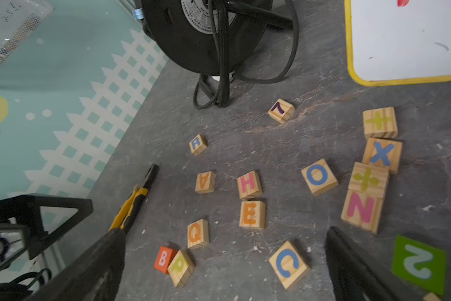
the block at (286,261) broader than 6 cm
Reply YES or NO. NO
